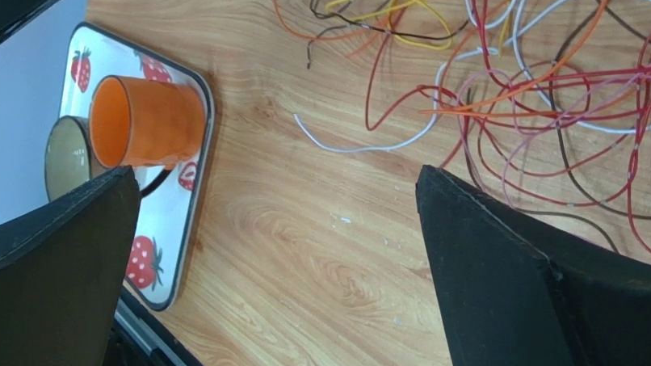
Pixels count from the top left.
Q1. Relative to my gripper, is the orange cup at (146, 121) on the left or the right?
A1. Left.

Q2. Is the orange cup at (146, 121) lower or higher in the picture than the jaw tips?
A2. Higher.

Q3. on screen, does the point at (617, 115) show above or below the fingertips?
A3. Above.

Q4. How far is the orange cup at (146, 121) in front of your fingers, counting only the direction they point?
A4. 217 millimetres.

